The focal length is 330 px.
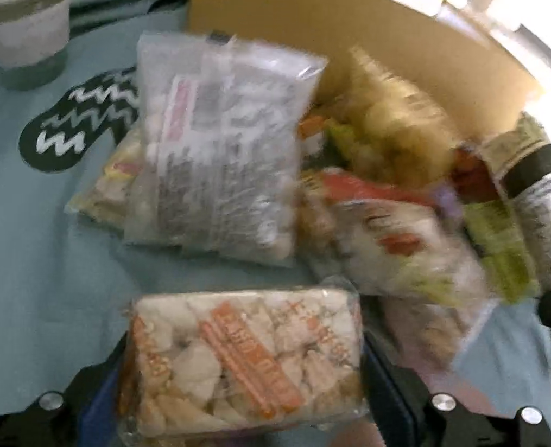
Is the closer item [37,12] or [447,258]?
[447,258]

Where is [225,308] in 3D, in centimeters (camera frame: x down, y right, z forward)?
(2.6, -1.5, 9.9)

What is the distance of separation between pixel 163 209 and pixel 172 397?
0.268 ft

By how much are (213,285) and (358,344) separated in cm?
8.4

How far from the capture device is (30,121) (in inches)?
7.78

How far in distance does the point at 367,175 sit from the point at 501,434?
0.456 ft

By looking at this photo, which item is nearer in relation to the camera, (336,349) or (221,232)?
(336,349)

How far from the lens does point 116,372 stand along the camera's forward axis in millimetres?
82

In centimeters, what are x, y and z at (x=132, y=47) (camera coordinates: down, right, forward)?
(-17.4, -13.3, 27.0)

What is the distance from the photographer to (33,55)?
195 millimetres

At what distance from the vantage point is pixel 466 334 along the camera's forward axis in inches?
6.17

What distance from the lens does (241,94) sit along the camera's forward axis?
13.7 cm

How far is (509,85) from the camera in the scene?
22.0cm

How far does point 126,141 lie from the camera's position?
0.575ft

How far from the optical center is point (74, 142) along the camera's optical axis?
19.5 centimetres

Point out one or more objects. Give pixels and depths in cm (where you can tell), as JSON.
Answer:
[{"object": "orange-and-white snack pack", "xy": [242, 358], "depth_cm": 9.2}, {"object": "white lidded cup", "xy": [27, 27], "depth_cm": 17.3}, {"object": "clear white-printed bag", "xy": [220, 147]}]

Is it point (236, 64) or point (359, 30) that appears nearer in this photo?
point (236, 64)

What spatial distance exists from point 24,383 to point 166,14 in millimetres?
379
